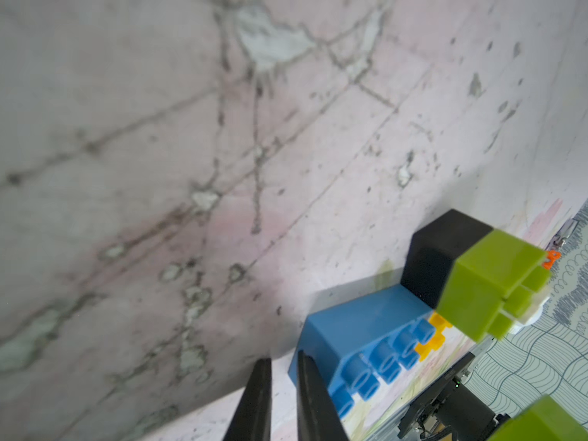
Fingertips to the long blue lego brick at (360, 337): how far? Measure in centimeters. 3.0
